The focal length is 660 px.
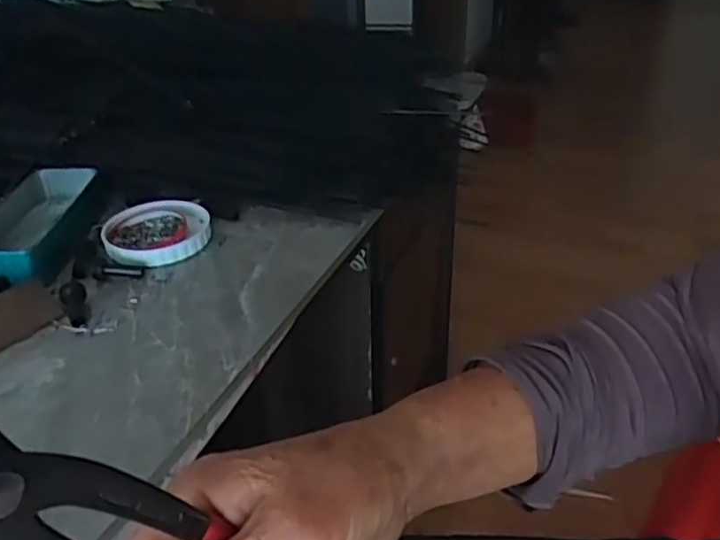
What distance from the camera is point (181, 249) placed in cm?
56.7

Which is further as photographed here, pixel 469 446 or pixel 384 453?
pixel 469 446

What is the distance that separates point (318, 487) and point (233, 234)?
40.7 cm

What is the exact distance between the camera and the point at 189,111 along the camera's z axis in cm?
69.5

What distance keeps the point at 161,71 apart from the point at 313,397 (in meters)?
0.511

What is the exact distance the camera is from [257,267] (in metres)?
0.556

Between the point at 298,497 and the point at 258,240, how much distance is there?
397mm

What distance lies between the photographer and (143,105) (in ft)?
2.386

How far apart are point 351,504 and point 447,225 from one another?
59.3cm

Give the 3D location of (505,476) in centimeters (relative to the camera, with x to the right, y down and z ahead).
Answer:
(6.8, 9.7, 30.8)

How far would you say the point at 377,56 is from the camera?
0.786m

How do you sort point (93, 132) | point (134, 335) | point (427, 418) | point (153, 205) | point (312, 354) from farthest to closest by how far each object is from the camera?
point (312, 354), point (93, 132), point (153, 205), point (134, 335), point (427, 418)

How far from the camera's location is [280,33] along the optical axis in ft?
2.685

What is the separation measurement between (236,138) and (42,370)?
0.294 meters

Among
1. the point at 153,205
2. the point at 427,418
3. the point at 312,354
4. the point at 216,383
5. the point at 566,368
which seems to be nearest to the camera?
the point at 427,418

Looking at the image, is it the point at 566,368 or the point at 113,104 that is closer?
the point at 566,368

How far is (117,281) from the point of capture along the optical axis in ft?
1.812

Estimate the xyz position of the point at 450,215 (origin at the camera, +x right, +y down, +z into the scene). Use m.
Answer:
(0.108, -0.065, 0.780)

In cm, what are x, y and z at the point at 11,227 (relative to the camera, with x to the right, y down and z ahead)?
(-34.4, -4.2, 67.1)

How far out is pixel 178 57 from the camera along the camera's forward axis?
737 millimetres

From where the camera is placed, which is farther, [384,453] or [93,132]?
[93,132]

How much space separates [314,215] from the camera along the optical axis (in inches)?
24.70

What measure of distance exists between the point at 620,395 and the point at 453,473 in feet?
0.307
